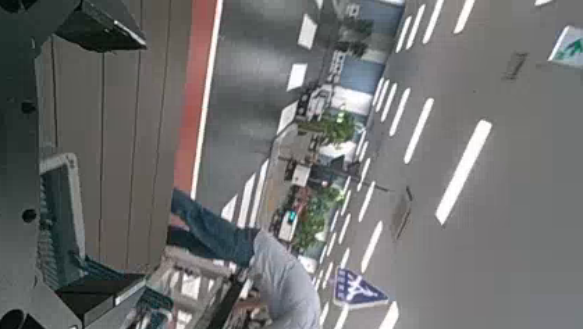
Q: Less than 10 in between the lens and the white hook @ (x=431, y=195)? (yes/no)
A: I don't see the white hook anywhere in the frame.
Q: Which has more distance from the camera: pixel (x=48, y=153) or pixel (x=134, y=238)?
A: Pixel (x=134, y=238).
